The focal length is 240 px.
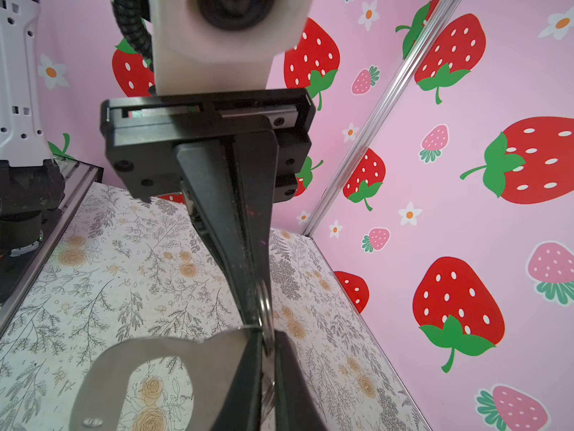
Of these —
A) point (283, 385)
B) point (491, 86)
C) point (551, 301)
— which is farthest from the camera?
point (491, 86)

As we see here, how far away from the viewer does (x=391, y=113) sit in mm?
812

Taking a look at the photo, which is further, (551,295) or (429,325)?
(429,325)

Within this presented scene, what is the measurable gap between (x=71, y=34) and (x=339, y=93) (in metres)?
0.686

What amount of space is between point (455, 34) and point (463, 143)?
313 millimetres

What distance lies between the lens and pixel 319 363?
1.647 feet

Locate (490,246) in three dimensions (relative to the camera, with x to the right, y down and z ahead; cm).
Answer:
(42.1, 5.9, 54.0)

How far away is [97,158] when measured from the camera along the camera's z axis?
606mm

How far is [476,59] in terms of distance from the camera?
2.096 feet

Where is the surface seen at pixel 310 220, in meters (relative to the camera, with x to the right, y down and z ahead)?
(0.091, 0.017, 0.981)

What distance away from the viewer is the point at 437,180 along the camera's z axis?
65.4cm

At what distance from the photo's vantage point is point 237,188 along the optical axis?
107mm

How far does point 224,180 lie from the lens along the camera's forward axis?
0.099m

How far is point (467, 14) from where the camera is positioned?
2.232 feet

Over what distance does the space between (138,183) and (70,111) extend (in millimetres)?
654

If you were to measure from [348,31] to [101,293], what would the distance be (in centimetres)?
81.4

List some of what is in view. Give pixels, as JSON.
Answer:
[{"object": "keyring", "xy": [106, 366]}]

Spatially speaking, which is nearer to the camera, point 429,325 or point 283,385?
point 283,385
